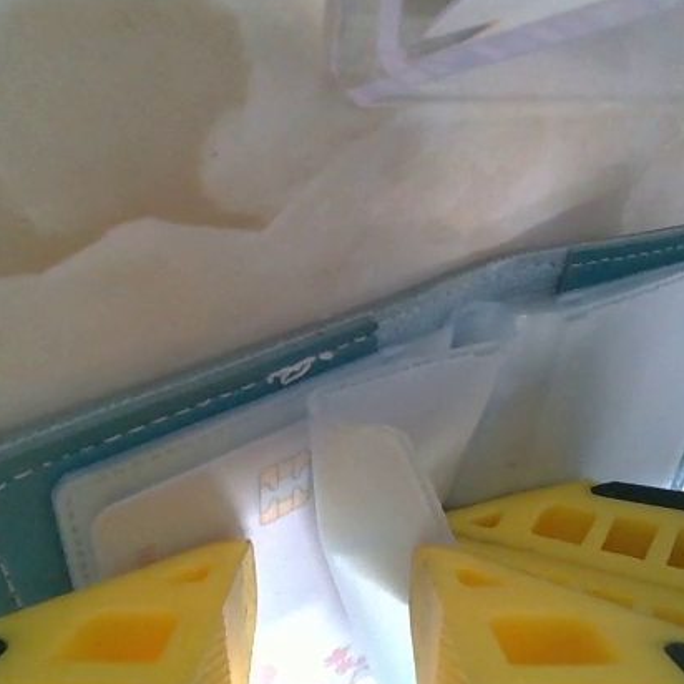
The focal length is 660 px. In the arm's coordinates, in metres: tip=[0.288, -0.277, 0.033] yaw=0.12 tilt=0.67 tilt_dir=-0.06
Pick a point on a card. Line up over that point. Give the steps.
Card: pixel (283, 498)
Spot straight below the gripper: (292, 528)
Offset right in the picture: about -0.001 m
Offset up in the picture: about 0.007 m
Picture right, in the arm's axes = (cos(yaw), sin(yaw)) = (cos(0.12), sin(0.12)) = (0.993, 0.120)
Picture up, in the arm's axes = (-sin(yaw), cos(yaw)) = (-0.120, 0.993)
Move = offset right * picture right + offset up * picture up = -0.001 * (0.993, 0.120) + 0.007 * (-0.120, 0.993) = (-0.002, 0.007) m
New position = tip + move = (0.288, -0.277) + (-0.002, 0.007) = (0.286, -0.270) m
Length of the move = sqrt((-0.002)^2 + 0.007^2) = 0.007 m
Lined up before moving (within 0.02 m)? 0.007 < 0.02, so yes
